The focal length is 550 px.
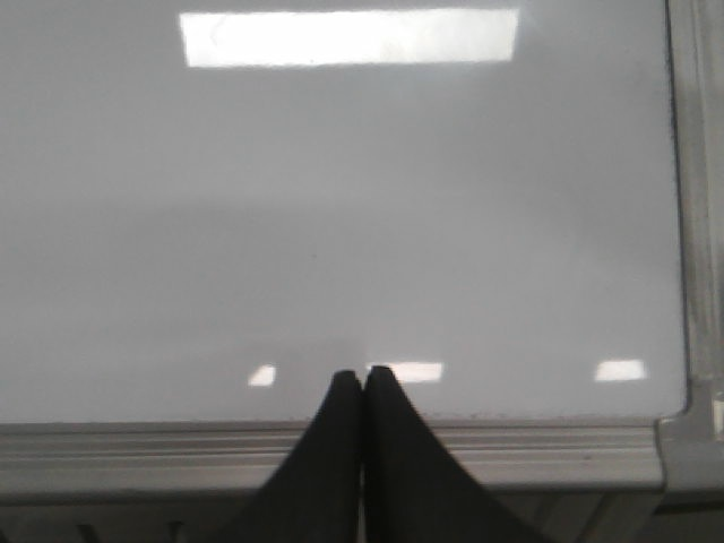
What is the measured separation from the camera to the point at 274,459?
0.197 meters

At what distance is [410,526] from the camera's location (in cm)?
6.4

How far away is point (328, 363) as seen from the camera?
202 millimetres

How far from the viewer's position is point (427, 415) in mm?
205

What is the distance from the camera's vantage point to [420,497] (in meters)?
0.070

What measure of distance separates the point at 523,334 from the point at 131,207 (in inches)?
6.10

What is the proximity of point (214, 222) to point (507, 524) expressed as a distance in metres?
0.168

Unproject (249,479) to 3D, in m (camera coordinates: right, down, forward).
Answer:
(-0.041, 0.077, 0.196)

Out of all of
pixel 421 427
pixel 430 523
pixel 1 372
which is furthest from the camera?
pixel 1 372

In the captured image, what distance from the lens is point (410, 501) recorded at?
0.069 m

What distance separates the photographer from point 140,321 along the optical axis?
20.0cm

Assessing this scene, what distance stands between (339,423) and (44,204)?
0.555 ft

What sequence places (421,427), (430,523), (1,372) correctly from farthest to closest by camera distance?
(1,372)
(421,427)
(430,523)

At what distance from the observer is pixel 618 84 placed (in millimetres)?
230

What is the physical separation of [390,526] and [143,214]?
0.566 feet

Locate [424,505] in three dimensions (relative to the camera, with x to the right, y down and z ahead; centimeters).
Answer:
(0.7, 3.0, 6.8)

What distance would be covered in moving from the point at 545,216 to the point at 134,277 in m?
0.158

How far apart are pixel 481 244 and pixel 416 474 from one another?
5.88 inches

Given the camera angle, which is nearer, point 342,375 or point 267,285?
point 342,375

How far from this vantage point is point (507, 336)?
0.211 metres

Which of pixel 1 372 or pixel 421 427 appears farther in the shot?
pixel 1 372

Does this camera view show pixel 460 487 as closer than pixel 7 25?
Yes

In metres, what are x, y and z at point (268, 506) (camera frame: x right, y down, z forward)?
(-0.012, 0.030, 0.069)
